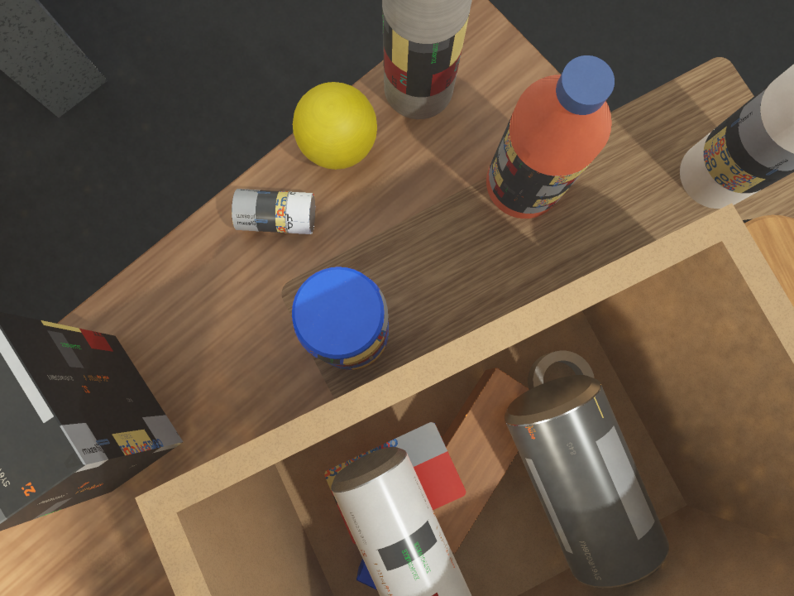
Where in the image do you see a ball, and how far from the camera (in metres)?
(334, 125), 0.457 metres

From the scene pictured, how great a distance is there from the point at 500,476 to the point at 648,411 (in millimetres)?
129

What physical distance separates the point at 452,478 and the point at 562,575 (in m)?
0.13

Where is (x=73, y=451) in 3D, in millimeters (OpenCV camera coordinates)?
(-173, 82, 329)

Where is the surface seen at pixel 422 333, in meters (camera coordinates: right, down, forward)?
(0.020, 0.028, 0.497)

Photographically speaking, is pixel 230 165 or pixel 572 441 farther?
pixel 230 165

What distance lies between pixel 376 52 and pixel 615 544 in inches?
56.10

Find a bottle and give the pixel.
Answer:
(552, 137)

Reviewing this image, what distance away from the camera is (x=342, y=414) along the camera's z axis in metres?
0.27

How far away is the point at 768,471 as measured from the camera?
13.33 inches

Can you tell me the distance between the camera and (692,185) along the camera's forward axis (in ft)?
1.66

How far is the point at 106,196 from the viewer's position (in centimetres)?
149.4

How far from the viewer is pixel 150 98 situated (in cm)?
153.4

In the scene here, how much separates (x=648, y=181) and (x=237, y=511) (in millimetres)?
411

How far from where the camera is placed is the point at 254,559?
0.33m

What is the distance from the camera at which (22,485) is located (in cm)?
32.6

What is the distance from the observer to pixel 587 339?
495 millimetres

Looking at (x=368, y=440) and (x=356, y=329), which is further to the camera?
(x=368, y=440)

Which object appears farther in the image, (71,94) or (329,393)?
(71,94)
